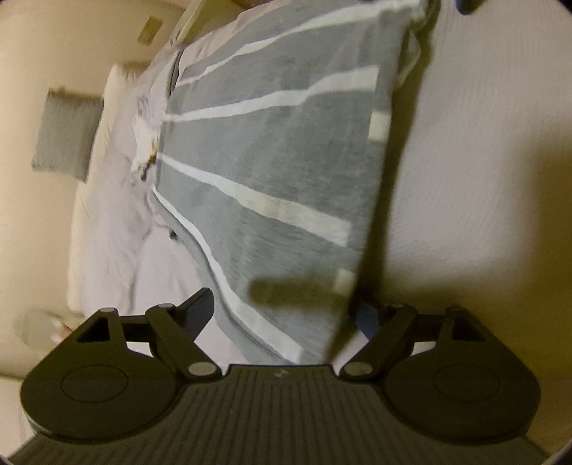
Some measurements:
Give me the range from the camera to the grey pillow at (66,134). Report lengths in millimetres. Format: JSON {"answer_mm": 922}
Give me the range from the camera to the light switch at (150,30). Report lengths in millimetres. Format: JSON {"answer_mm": 1041}
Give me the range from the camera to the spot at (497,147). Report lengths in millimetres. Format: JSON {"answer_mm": 91}
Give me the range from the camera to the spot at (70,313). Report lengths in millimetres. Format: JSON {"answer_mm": 1257}
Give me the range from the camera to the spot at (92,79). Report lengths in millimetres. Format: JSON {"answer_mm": 984}
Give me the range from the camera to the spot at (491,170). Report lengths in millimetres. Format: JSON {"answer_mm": 94}
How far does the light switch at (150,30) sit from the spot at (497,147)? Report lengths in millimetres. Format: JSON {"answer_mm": 1673}
